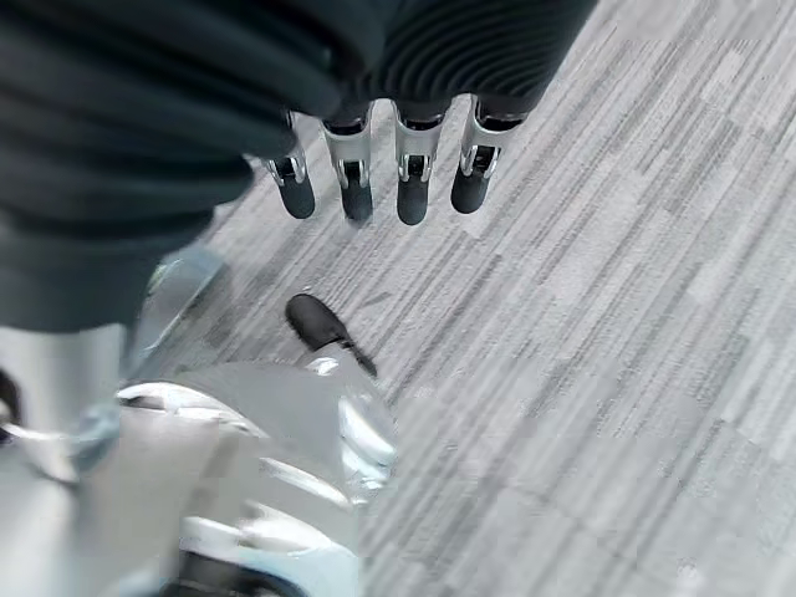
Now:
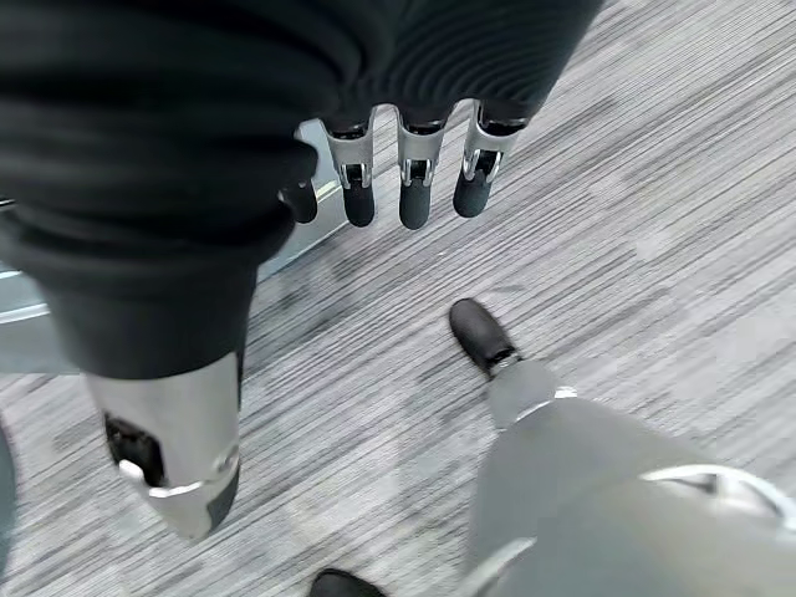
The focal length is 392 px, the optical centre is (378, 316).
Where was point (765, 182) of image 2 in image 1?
[538, 154]
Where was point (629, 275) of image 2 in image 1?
[461, 268]
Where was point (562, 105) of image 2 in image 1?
hidden
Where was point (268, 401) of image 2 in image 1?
hidden
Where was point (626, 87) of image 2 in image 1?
hidden
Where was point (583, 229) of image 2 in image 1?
[412, 240]
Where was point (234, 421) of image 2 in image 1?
on the gripper
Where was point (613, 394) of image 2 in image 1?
[483, 373]
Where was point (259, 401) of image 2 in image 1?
hidden
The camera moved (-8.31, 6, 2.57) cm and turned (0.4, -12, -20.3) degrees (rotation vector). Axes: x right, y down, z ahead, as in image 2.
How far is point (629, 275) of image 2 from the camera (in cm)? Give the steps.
Same point in image 1: (461, 268)
Lens distortion: small
With the camera's turn undone = (461, 268) rotated by (-0.4, 12, 20.3) degrees = (563, 317)
Disparity in x = 563 - 629 = -66 px
Pixels from centre = 563 - 378 = 185 px
Depth = (focal length * move right - pixels from centre * move ahead) / disparity = (392 * (-8.31) - 185 * 2.57) / (-66) = (-3257.52 - 475.45) / (-66) = -3732.97 / (-66) = 56.6 cm
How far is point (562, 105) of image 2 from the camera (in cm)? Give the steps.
Same point in image 1: hidden, so can't triangulate
Estimated depth ≈ 62.6 cm
